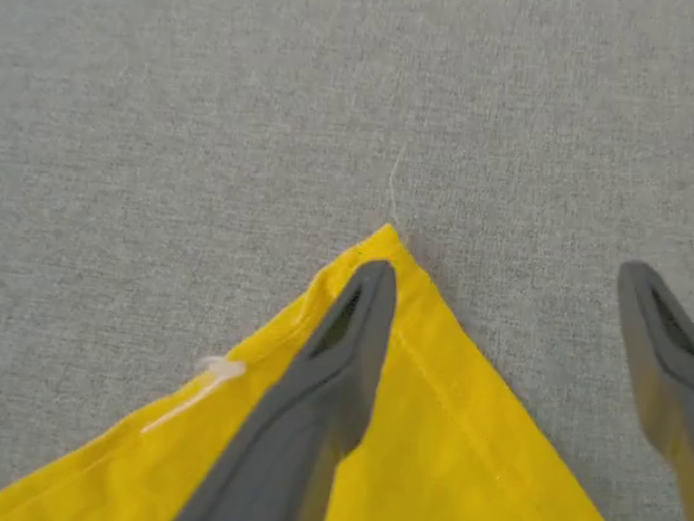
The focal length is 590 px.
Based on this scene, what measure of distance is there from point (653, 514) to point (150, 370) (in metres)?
0.145

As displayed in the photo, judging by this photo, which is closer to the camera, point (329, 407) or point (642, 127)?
point (329, 407)

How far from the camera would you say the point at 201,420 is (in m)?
0.176

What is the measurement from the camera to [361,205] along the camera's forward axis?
0.641ft

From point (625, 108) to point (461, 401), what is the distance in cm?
11.7

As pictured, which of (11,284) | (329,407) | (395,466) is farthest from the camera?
(11,284)

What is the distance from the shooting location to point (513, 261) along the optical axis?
178mm

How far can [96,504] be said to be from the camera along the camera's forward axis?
0.175 metres

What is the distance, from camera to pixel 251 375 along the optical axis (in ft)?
0.582

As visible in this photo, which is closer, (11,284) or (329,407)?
(329,407)

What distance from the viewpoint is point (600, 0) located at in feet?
0.696

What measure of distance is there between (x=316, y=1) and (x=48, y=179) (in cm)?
11.3

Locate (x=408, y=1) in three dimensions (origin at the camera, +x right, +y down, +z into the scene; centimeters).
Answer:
(2.3, -10.2, 22.8)

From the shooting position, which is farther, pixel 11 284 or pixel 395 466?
pixel 11 284

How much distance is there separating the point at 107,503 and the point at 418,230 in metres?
0.108

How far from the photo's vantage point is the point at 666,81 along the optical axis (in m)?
0.192

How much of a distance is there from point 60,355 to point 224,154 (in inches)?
2.98

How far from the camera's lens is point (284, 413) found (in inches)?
3.17

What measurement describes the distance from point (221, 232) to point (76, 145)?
6.5cm

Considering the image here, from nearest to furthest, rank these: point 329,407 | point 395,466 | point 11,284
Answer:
point 329,407 → point 395,466 → point 11,284

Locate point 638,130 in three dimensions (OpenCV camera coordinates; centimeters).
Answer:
(10.0, -4.5, 18.6)

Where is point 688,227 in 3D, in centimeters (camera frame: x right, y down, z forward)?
(10.9, -0.9, 17.0)

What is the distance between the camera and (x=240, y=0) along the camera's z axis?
0.242 meters
